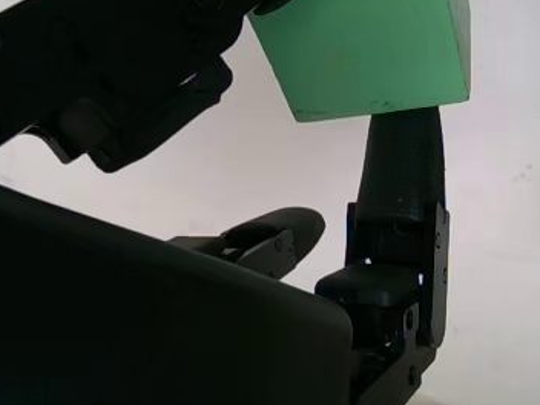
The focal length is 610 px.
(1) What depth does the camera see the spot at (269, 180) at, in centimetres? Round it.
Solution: 44 centimetres
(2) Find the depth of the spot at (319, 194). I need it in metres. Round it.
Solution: 0.45 metres
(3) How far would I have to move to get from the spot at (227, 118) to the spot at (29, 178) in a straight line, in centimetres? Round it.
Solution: 17 centimetres
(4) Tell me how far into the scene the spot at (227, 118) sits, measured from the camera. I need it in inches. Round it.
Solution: 15 inches
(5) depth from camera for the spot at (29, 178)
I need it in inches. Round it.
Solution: 18 inches
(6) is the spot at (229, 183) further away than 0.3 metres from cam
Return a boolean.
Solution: True
